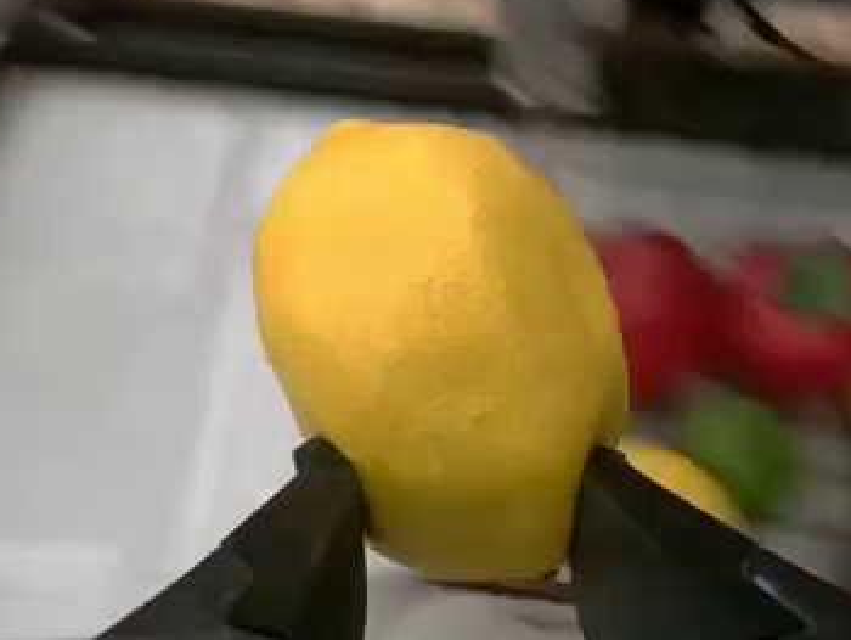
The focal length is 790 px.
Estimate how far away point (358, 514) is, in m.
0.090
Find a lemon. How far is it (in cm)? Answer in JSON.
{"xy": [441, 334], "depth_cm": 9.5}
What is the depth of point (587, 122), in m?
0.458
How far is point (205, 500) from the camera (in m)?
0.297
